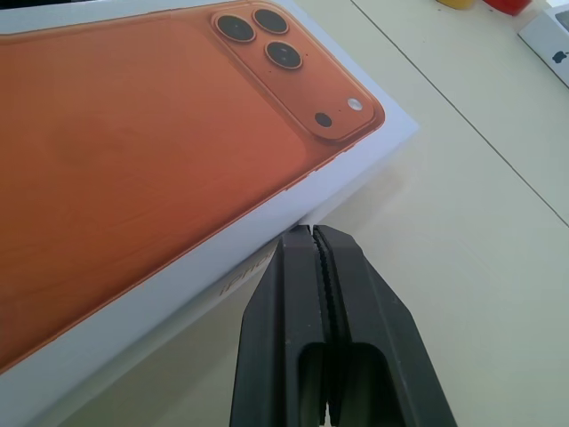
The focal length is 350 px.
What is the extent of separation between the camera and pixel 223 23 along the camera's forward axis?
0.423 feet

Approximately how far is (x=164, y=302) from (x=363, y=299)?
4.2 cm

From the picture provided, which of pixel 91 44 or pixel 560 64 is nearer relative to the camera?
pixel 91 44

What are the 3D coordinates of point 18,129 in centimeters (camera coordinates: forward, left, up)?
(8.3, 6.3, 2.0)

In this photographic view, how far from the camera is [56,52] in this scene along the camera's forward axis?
0.317 ft

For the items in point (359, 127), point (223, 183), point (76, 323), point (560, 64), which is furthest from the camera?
point (560, 64)

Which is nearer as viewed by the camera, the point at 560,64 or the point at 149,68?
the point at 149,68

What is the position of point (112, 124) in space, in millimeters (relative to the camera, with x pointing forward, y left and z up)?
(92, 44, 24)

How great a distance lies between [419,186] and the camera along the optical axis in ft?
0.599

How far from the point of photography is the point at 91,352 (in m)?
0.069

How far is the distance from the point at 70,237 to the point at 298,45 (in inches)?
4.27

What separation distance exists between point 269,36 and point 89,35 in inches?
2.50

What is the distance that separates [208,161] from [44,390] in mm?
62

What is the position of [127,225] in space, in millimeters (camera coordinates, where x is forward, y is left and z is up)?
(81, 35, -3)

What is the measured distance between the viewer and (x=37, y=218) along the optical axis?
0.251 ft

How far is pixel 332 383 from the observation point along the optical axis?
2.51 inches

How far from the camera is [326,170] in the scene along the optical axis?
108mm

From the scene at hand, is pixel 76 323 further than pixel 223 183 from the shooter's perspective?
No

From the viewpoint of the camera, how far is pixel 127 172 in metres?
0.088

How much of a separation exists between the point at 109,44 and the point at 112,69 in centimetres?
1.1

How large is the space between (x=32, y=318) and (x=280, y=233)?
0.057 m

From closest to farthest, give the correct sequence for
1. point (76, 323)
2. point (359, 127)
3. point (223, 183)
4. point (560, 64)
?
point (76, 323)
point (223, 183)
point (359, 127)
point (560, 64)

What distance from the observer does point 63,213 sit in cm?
7.8
